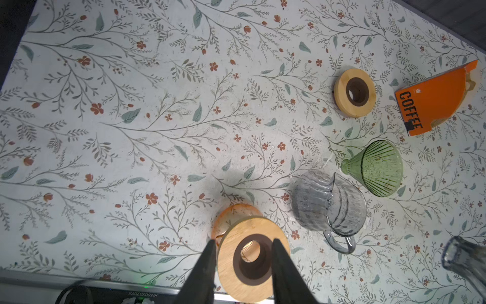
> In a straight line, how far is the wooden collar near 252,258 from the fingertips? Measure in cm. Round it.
17 cm.
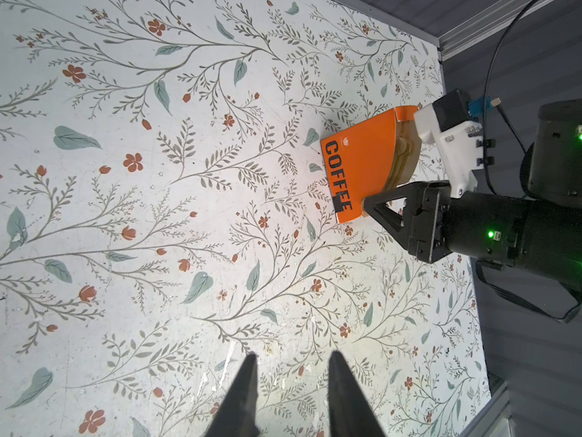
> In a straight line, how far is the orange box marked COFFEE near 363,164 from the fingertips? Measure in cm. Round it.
28 cm.
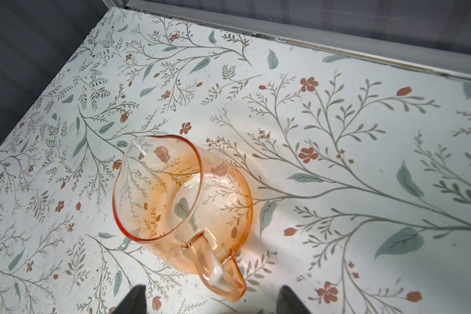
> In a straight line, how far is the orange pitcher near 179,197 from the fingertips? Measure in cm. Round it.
16 cm.
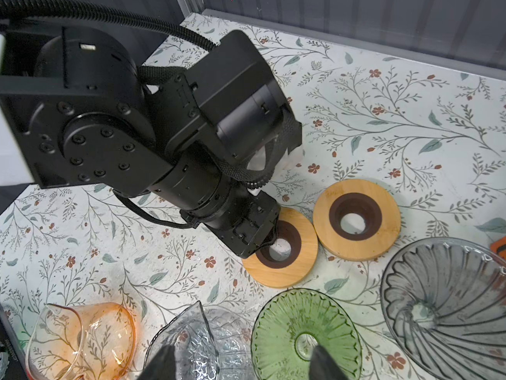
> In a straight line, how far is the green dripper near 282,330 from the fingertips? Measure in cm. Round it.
20 cm.
